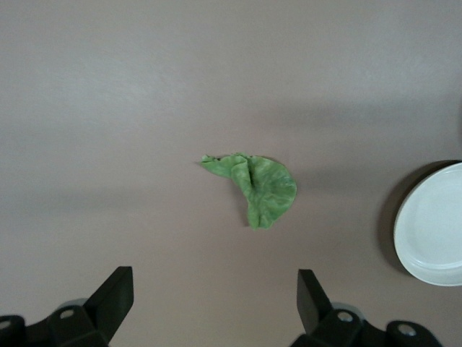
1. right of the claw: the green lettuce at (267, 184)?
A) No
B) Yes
B
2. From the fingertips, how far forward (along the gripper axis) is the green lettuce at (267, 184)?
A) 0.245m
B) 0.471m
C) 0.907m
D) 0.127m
A
